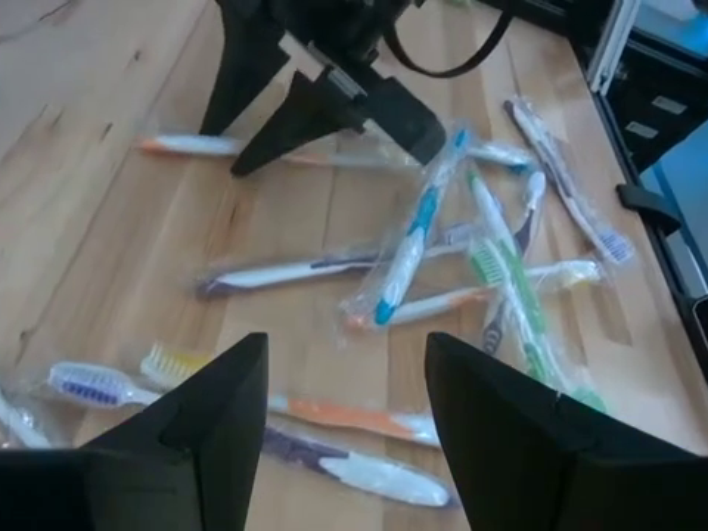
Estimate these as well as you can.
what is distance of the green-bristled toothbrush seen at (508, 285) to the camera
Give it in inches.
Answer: 10.9 inches
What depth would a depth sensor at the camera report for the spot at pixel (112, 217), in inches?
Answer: 9.2 inches
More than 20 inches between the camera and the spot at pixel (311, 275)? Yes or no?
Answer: no
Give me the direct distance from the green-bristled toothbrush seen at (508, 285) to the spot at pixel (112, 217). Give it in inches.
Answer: 8.5 inches
